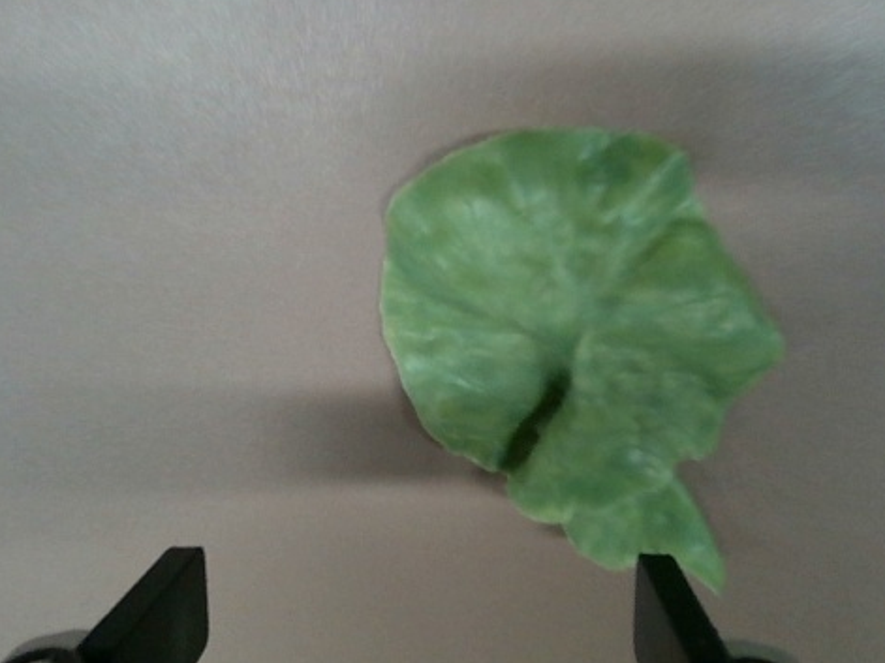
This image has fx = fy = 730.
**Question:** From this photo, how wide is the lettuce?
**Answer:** 108 millimetres

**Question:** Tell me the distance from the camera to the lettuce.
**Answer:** 201 millimetres

